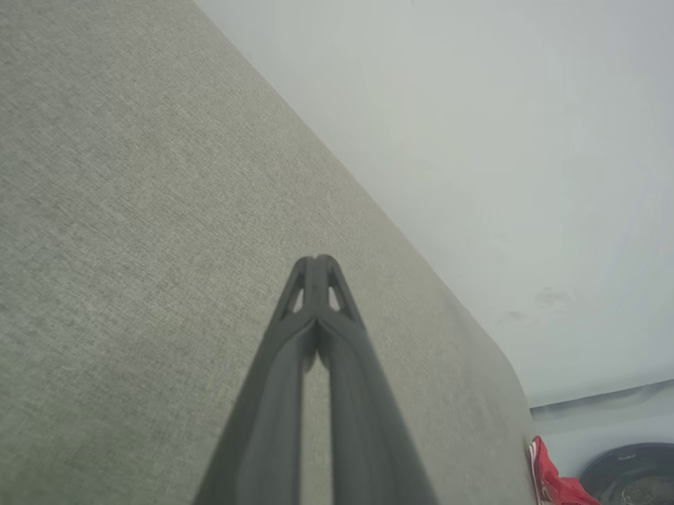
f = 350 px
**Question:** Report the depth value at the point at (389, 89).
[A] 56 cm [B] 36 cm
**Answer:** A

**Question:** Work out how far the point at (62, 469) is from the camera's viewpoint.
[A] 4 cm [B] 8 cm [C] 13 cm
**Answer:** C

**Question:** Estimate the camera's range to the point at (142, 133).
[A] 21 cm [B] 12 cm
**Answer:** A

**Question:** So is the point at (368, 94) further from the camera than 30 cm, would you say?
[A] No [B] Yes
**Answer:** B

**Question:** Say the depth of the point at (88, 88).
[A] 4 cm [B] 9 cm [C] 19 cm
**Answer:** C

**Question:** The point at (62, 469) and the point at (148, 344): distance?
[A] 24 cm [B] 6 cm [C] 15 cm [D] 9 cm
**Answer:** B

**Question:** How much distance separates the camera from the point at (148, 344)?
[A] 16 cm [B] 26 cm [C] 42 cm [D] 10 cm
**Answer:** A

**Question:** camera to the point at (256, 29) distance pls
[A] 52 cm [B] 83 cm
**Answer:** A

